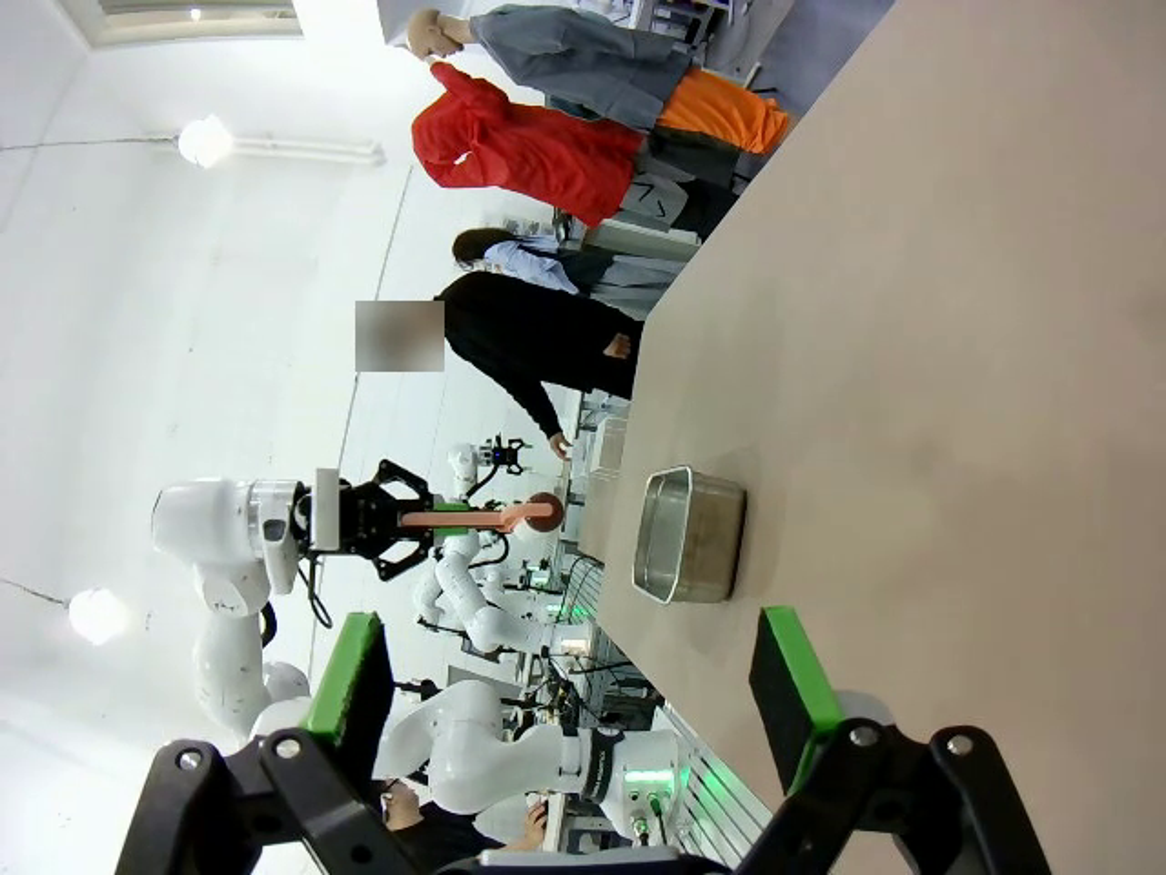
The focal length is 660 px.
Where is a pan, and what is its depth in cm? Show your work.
Location: (691, 536)
Edges: (679, 602), (699, 472)
Size in pixels = sqrt((699 - 679)^2 + (602 - 472)^2) = 132 px
Physical size: about 11.4 cm
Depth = focal length * physical size / size in pixels = 660 * 11.4 / 132 = 57.0 cm
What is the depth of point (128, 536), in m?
3.73
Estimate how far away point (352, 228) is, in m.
4.55
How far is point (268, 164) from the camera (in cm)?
429.1
